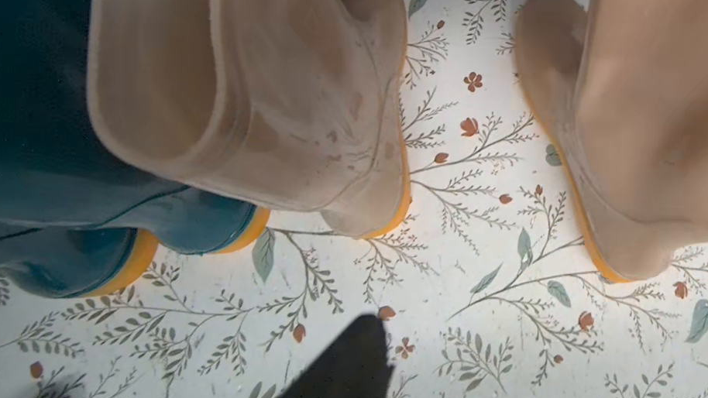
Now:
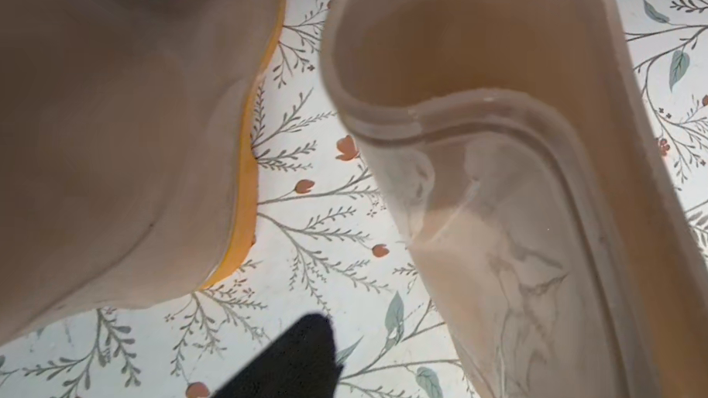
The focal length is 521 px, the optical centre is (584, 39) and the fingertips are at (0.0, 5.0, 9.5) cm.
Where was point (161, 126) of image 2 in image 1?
[368, 93]
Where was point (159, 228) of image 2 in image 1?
[376, 161]
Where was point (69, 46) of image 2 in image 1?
[331, 26]
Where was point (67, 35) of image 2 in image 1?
[330, 19]
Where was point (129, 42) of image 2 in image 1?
[350, 32]
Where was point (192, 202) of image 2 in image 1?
[387, 152]
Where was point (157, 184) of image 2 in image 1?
[372, 131]
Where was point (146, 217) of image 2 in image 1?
[371, 151]
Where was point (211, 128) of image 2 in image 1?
[386, 104]
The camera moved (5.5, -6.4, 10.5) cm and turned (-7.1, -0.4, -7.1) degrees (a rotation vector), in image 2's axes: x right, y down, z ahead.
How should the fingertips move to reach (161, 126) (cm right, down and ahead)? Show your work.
Match in image 1: (368, 93)
Lens distortion: small
Corrected for the turn = (368, 93) rotated by (7.1, 0.4, 7.1) degrees = (372, 2)
Shift in x = 372 - 161 = 211 px
Pixels from centre = 372 - 584 = -212 px
Depth = (focal length * move right - pixels from centre * move ahead) / shift = (521 * 5.5 - (-212) * 10.5) / 211 = (2865.5 - (-2226)) / 211 = 5091.5 / 211 = 24.1 cm
Right of the camera: about -19.6 cm
Down from the camera: about 3.8 cm
Offset = (right, down, depth) - fingertips = (-19.6, 3.8, 24.1) - (0.0, 5.0, 9.5) = (-19.6, -1.2, 14.6) cm
Is that point where the fingertips would close? no
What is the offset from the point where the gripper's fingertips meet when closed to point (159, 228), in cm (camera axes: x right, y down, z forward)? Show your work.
Match in image 1: (376, 161)
Lens distortion: small
Corrected for the turn = (376, 161) rotated by (7.1, 0.4, 7.1) degrees = (375, 69)
Shift in x = 375 - 159 = 216 px
Pixels from centre = 375 - 584 = -209 px
Depth = (focal length * move right - pixels from centre * move ahead) / shift = (521 * 5.5 - (-209) * 10.5) / 216 = (2865.5 - (-2194.5)) / 216 = 5060 / 216 = 23.4 cm
Right of the camera: about -19.1 cm
Down from the camera: about 7.9 cm
Offset = (right, down, depth) - fingertips = (-19.1, 7.9, 23.4) - (0.0, 5.0, 9.5) = (-19.1, 2.9, 13.9) cm
Is that point where the fingertips would close? no
